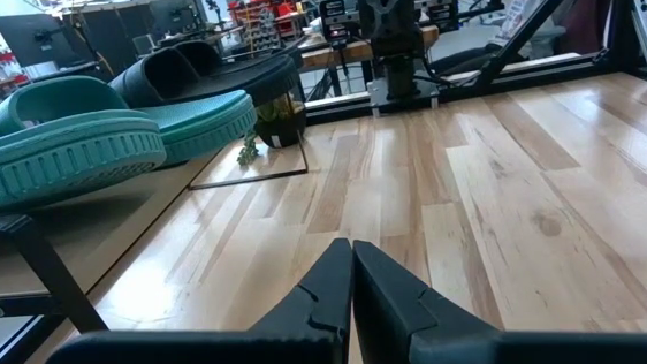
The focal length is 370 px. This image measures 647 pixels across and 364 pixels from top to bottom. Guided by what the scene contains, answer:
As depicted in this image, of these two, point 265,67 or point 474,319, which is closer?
point 474,319

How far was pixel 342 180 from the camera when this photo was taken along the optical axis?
519 mm

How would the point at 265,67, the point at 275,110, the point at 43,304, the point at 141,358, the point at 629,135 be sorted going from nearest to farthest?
the point at 141,358 → the point at 43,304 → the point at 265,67 → the point at 629,135 → the point at 275,110

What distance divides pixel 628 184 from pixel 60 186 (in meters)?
0.467

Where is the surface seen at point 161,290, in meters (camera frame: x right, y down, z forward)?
(-0.170, 0.114, 0.385)

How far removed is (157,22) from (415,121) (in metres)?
5.004

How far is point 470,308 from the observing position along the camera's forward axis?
28.1 cm

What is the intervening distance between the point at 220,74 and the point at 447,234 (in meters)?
0.298

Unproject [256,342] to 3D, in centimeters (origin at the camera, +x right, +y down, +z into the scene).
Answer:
(-0.6, 1.5, 3.5)

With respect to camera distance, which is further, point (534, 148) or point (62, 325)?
point (534, 148)

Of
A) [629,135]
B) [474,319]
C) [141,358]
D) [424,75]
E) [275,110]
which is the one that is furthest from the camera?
[424,75]

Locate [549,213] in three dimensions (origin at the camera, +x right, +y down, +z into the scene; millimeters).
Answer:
(218, 30, 356)

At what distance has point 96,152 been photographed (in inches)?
6.43

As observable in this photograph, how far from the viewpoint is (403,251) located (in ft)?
1.169

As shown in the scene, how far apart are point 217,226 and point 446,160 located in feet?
1.035

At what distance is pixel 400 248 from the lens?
0.363 meters

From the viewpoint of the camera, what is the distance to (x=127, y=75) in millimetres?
346

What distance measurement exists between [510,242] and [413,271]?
0.303 ft

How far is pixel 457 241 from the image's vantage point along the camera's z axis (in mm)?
352

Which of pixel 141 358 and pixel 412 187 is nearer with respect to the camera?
pixel 141 358

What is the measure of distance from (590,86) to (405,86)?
30.2 centimetres

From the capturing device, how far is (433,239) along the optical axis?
0.362 metres

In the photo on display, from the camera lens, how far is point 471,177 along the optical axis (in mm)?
447
